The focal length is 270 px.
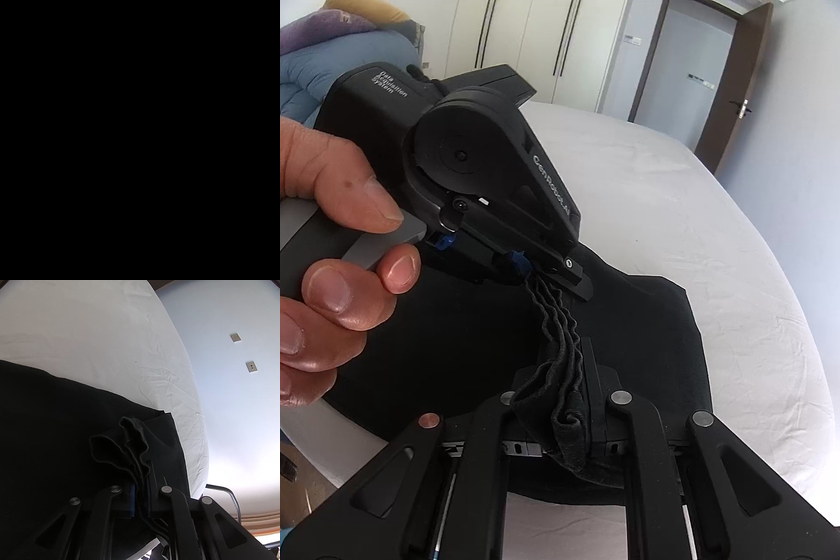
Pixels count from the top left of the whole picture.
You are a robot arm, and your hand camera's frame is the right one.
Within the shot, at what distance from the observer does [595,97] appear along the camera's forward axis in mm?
2065

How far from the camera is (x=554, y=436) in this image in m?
0.07

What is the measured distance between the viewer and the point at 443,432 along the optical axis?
0.06 metres

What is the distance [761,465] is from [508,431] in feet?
0.24

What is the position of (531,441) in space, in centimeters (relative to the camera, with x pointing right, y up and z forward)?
(-0.9, -4.7, 6.8)

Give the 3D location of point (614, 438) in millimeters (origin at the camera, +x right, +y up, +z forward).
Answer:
(15, -45, 66)

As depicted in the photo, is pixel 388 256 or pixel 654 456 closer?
pixel 654 456

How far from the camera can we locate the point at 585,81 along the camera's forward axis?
1.97 metres

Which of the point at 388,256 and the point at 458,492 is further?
the point at 388,256

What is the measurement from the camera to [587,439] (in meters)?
0.07

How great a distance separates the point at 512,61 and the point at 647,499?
2.88 metres

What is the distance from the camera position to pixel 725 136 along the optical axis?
6.233ft

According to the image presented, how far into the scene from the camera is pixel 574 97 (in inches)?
82.46

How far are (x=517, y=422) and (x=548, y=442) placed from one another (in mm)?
12

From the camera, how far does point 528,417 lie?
71 millimetres

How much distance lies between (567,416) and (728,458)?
0.05m
